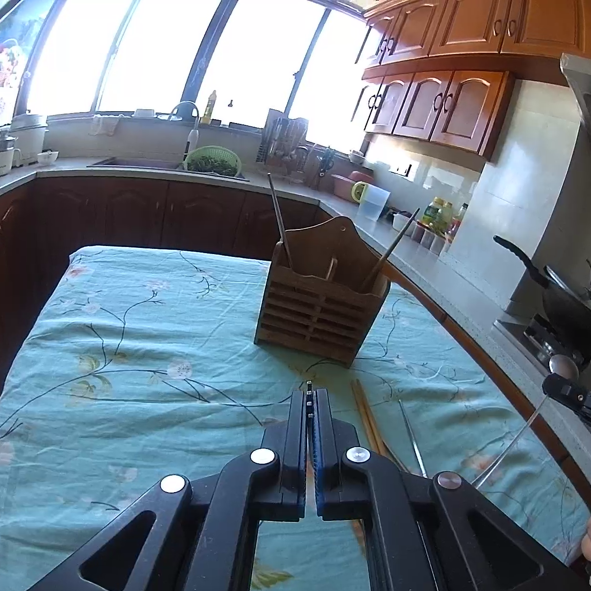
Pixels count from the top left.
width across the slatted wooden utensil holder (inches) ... 6
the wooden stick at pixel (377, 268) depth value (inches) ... 15
